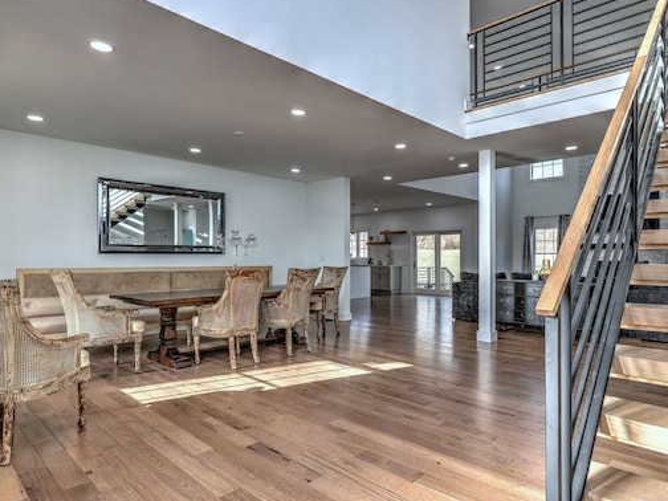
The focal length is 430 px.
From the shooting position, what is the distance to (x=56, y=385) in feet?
8.54

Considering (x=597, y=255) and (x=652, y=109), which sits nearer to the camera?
(x=597, y=255)

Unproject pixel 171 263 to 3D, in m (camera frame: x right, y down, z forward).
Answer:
(-2.39, 0.19, 6.50)

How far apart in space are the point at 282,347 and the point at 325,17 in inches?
143

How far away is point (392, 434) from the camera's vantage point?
264cm

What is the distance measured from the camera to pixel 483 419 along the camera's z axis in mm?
2849

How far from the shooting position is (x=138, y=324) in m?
4.31

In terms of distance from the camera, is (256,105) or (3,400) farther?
(256,105)

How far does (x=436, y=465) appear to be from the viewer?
7.29 ft

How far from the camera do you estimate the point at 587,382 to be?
147 centimetres

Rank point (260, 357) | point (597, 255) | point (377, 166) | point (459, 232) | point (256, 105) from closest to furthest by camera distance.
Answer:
point (597, 255)
point (256, 105)
point (260, 357)
point (377, 166)
point (459, 232)

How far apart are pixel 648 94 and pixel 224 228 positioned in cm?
583

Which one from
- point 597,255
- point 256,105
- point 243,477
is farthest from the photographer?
point 256,105

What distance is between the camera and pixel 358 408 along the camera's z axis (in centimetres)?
310

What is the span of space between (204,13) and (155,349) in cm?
377

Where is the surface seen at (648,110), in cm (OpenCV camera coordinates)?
(167, -74, 224)

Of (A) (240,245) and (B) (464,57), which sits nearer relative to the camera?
(B) (464,57)

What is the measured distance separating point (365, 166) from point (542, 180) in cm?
621

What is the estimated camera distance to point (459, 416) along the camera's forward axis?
2.90 m

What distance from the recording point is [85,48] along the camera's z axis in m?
3.05

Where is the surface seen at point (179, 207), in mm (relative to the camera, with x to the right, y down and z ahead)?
(-2286, -639, 6536)

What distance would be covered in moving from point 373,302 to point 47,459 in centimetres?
824

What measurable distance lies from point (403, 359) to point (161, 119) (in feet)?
11.7
